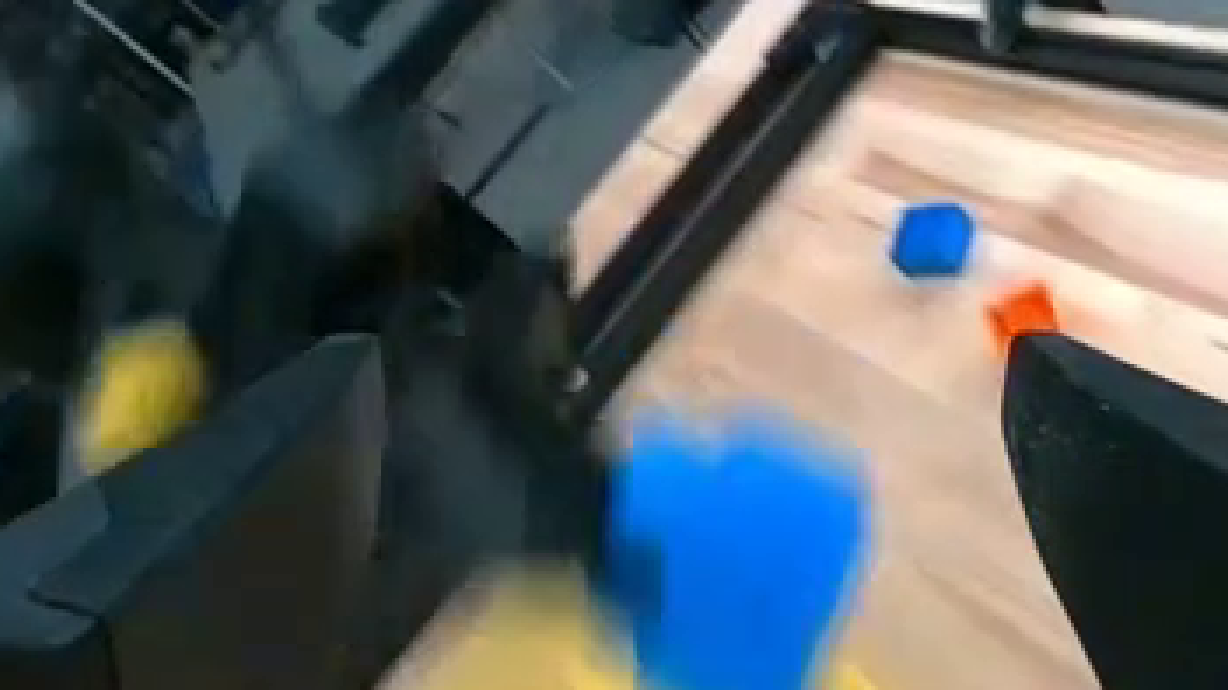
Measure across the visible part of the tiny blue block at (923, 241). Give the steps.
Actual span ≈ 4.4 cm
Endpoints: (890, 241), (977, 241)
Apparent span = 977 - 890 = 87 px
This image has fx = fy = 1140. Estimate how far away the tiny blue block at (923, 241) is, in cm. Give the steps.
Distance = focal length × actual span / apparent span = 1140 × 4.4 / 87 = 57.7 cm
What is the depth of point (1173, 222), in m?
0.504
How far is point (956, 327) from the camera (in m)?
0.552
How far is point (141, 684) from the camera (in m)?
0.062
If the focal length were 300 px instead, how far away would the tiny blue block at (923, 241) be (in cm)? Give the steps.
Distance = focal length × actual span / apparent span = 300 × 4.4 / 87 = 15.2 cm
